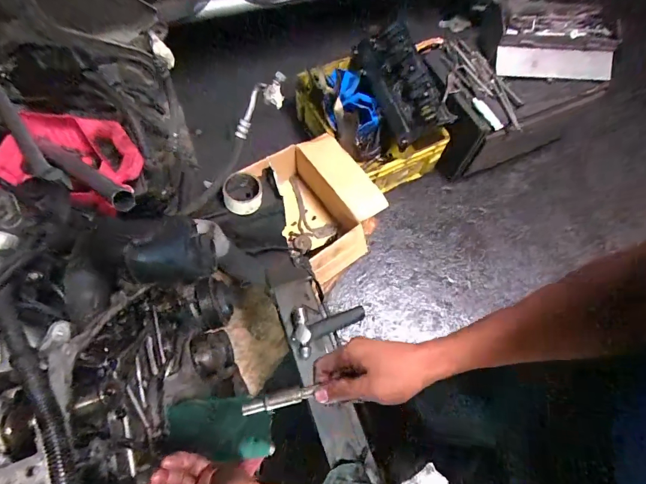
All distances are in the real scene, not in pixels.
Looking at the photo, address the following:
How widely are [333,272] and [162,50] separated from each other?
89.8 cm

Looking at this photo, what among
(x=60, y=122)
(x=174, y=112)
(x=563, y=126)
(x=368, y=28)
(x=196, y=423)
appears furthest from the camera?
(x=368, y=28)

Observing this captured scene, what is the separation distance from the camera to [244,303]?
1397 millimetres

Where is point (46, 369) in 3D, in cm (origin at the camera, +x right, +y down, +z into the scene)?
(-23.7, 11.0, 32.0)

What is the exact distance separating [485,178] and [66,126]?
1461 mm

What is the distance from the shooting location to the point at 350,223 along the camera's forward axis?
4.937 feet

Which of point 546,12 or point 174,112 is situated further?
point 546,12

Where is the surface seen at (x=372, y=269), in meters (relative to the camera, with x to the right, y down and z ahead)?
(0.188, 0.104, 1.421)

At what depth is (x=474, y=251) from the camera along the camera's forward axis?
4.848 ft

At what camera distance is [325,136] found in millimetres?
1402

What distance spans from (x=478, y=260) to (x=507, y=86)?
696mm

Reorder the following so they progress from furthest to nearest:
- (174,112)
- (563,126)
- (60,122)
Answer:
(563,126)
(174,112)
(60,122)

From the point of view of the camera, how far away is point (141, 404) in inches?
18.55

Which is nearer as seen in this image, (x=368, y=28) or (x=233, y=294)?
(x=233, y=294)

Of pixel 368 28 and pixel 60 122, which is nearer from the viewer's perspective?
pixel 60 122

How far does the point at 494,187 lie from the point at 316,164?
77.2 centimetres

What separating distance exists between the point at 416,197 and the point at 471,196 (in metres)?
0.234

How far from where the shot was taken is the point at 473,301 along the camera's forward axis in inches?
55.18

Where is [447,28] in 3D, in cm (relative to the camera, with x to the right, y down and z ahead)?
(77.1, -132.4, 230.9)

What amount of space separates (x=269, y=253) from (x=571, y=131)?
4.449 ft

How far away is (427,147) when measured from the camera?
4.829 ft

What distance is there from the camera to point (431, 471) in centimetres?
114.1

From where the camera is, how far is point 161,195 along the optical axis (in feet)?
2.439
